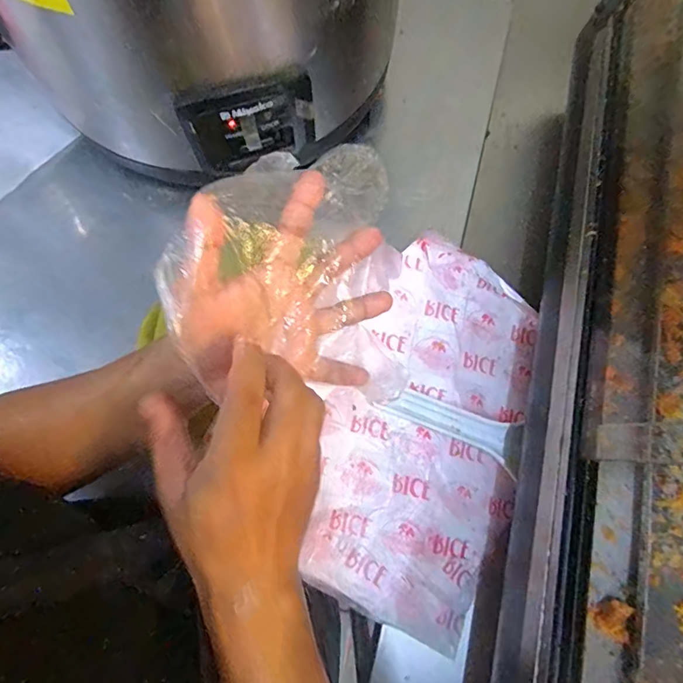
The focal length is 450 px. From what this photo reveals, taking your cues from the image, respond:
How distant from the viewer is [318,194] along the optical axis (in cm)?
27.9

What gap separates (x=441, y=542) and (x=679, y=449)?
7.78 inches

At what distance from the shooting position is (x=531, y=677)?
0.279 meters

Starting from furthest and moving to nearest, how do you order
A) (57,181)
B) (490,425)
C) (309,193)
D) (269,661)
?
(57,181) → (490,425) → (309,193) → (269,661)

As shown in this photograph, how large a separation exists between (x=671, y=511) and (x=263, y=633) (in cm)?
26.4

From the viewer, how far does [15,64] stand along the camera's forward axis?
1.714ft

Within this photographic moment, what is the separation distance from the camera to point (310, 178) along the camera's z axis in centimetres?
27.6

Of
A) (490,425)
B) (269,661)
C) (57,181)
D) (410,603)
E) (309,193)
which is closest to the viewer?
(269,661)

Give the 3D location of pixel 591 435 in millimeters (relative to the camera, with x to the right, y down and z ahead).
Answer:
(170, 64, 303)

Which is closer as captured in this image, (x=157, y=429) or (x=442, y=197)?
(x=157, y=429)

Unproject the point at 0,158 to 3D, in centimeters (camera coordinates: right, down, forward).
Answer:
(-37.8, -20.3, 49.6)

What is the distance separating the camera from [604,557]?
0.964ft

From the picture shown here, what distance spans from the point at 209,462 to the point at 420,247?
12.32 inches

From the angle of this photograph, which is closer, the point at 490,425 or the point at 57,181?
the point at 490,425

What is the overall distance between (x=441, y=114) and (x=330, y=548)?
0.462m

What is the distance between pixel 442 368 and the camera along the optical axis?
1.418 ft

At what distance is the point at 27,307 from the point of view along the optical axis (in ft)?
1.798

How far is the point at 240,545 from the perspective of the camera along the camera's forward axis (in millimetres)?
220

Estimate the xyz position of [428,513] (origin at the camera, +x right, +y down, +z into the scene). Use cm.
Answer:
(7.8, 15.3, 39.7)

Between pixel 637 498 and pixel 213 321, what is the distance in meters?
0.294

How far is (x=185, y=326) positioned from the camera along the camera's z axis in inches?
9.64

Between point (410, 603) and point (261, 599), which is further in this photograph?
point (410, 603)
